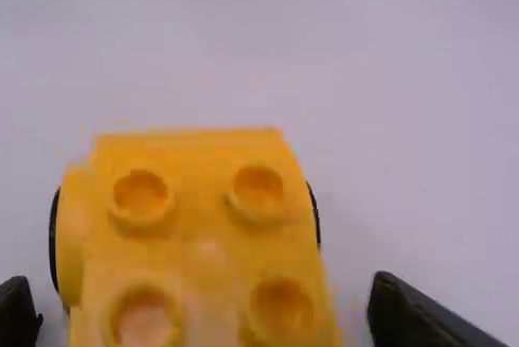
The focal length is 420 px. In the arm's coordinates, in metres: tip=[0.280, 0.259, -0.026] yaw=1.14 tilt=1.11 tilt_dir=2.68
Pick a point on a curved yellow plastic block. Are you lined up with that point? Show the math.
Curved yellow plastic block: at (232, 246)
Where the gripper would land if it went straight down: (202, 298)
Error right in the picture ≈ 0.005 m
Error up in the picture ≈ 0.002 m
Picture right, in the arm's axes = (cos(yaw), sin(yaw)) = (cos(1.14), sin(1.14)) = (0.418, 0.909)
Picture up, in the arm's axes = (-sin(yaw), cos(yaw)) = (-0.909, 0.418)
Move = error right × picture right + error up × picture up = 0.005 × (0.418, 0.909) + 0.002 × (-0.909, 0.418) = (0.000, 0.005) m
Goal = tip + move = (0.280, 0.259) + (0.000, 0.005) = (0.280, 0.264) m
Length of the move = √(0.000² + 0.005²) = 0.005 m
Lined up (within 0.02 m)? 0.005 < 0.02, so yes
